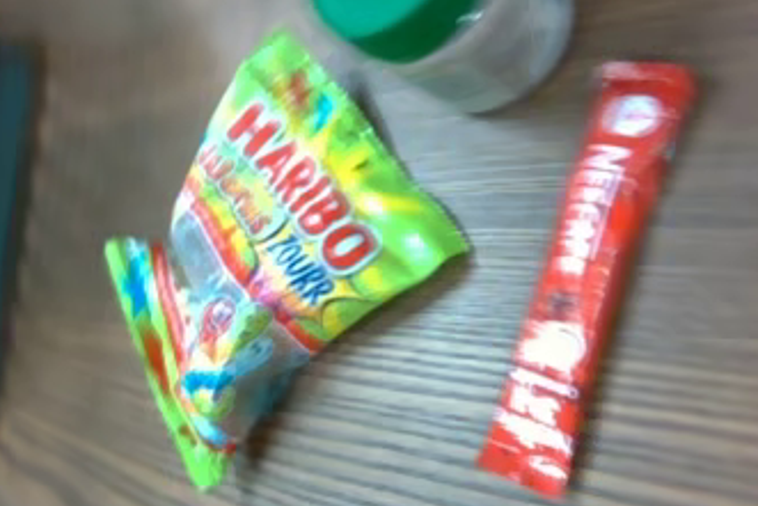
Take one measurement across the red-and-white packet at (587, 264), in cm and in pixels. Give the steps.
Real size: about 15.6 cm
Opposite edges: (516, 479), (654, 62)
Apparent size = sqrt((654 - 516)^2 + (479 - 62)^2) = 439 px
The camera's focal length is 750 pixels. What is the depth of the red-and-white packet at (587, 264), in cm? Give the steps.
Depth = focal length * real size / apparent size = 750 * 15.6 / 439 = 26.7 cm
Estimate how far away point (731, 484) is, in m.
0.233
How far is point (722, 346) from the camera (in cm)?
23.9
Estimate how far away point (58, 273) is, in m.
0.517
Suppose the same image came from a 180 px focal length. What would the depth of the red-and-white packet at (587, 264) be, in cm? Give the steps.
Depth = focal length * real size / apparent size = 180 * 15.6 / 439 = 6.4 cm
